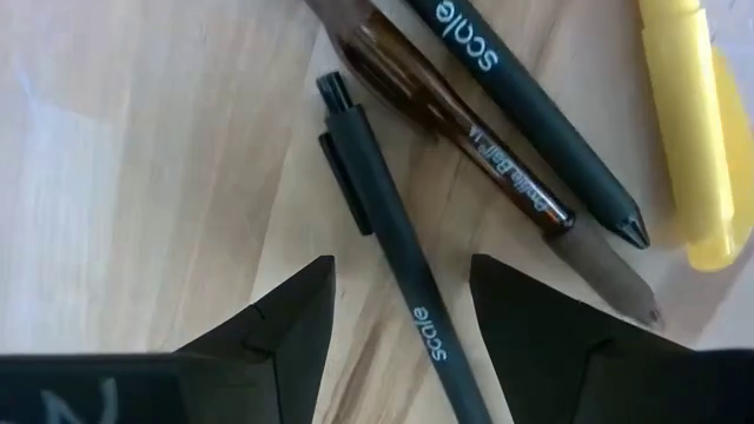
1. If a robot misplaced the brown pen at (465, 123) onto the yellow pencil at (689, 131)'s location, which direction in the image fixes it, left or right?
left
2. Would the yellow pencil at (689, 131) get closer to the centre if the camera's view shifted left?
no
